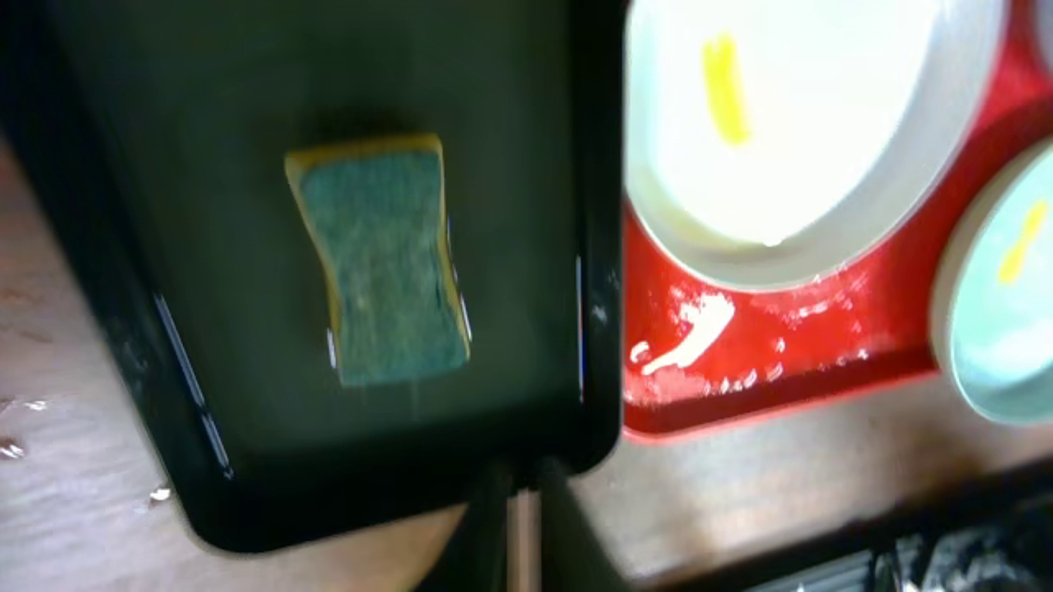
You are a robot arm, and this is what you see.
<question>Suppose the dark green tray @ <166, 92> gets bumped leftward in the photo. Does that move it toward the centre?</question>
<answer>no</answer>
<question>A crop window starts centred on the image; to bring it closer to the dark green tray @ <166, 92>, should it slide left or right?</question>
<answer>left</answer>
